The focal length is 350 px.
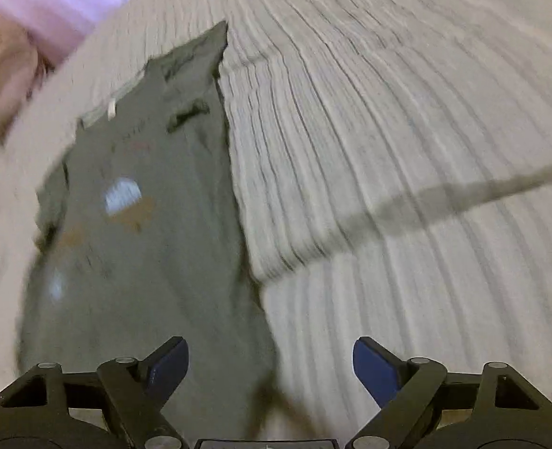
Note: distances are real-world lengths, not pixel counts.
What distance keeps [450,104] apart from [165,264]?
266 mm

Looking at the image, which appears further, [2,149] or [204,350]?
[2,149]

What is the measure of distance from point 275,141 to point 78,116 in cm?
60.6

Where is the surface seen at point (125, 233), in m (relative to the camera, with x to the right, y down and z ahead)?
(-0.162, 0.008, 0.358)

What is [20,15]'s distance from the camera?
1069 millimetres

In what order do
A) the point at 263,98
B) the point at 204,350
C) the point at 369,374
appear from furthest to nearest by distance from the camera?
the point at 263,98 → the point at 204,350 → the point at 369,374

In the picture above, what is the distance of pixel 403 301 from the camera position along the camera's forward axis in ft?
0.616

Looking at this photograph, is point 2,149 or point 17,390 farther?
point 2,149

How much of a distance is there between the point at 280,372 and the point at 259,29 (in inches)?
15.31

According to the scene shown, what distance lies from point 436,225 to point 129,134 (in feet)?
1.400

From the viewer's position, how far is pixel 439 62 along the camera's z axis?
0.780ft

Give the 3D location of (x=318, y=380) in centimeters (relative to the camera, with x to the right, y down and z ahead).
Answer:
(2.6, 9.2, 19.3)

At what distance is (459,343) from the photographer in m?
0.161

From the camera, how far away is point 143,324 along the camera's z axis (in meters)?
0.287

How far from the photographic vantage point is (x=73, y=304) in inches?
14.54

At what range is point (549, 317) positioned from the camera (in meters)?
0.139

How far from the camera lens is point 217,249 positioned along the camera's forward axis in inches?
10.86

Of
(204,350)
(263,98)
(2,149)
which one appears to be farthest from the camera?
(2,149)

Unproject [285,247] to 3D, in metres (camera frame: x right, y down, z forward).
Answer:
(0.007, 0.016, 0.245)

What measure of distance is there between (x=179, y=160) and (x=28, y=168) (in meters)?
0.714

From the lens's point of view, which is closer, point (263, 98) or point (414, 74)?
point (414, 74)

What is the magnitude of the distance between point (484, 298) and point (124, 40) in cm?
90.1

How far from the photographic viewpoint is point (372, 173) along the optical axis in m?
0.231
